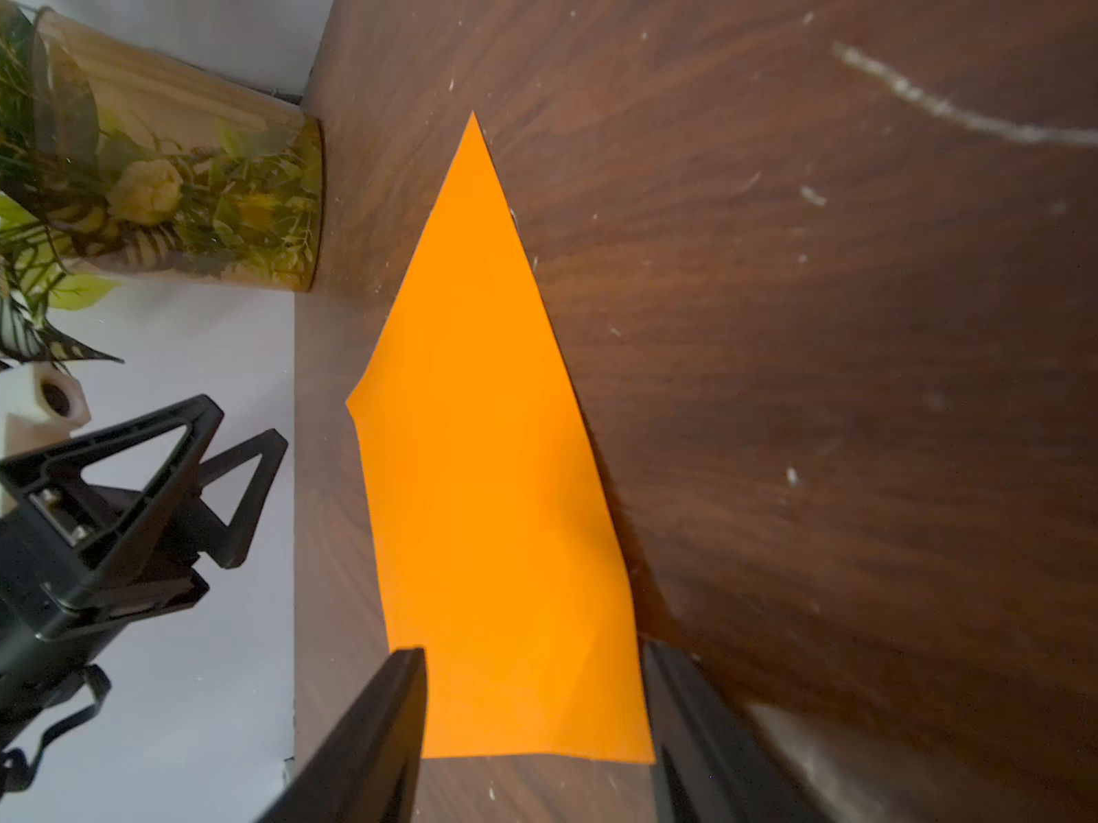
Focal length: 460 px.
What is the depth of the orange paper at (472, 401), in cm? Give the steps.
True size: about 18.9 cm
Opposite edges: (437, 200), (533, 752)
Size in pixels = sqrt((533 - 437)^2 + (752 - 200)^2) = 560 px
Distance from the camera = focal length * true size / size in pixels = 460 * 18.9 / 560 = 15.5 cm
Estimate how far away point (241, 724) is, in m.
0.558
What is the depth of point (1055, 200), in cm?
5.3
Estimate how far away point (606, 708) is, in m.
0.111
